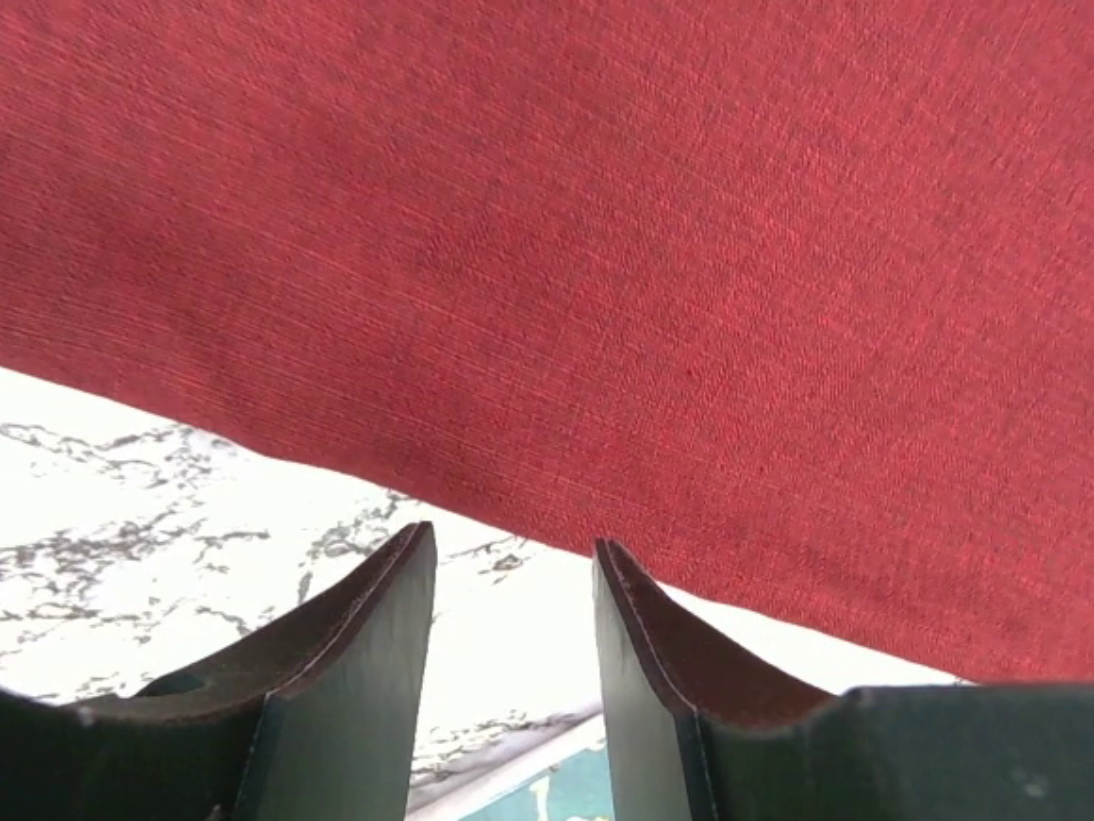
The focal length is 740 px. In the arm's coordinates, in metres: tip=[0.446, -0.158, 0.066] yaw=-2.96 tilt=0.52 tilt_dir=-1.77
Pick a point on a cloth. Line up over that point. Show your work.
Cloth: pixel (751, 291)
Where the gripper would land: (480, 471)
Gap right in the image ≈ 0.069 m
Gap up in the image ≈ 0.042 m
Image right, in the arm's axes = (cos(yaw), sin(yaw)) = (cos(-2.96), sin(-2.96)) = (-0.984, -0.181)
Image up, in the arm's axes = (-sin(yaw), cos(yaw)) = (0.181, -0.984)
Move = gap right × image right + gap up × image up = 0.069 × (-0.984, -0.181) + 0.042 × (0.181, -0.984) = (-0.060, -0.054) m
New position = tip + move = (0.446, -0.158) + (-0.060, -0.054) = (0.386, -0.212) m
Distance to move = √((-0.060)² + (-0.054)²) = 0.081 m
Already lined up (within 0.02 m)? 0.081 ≥ 0.02, so no
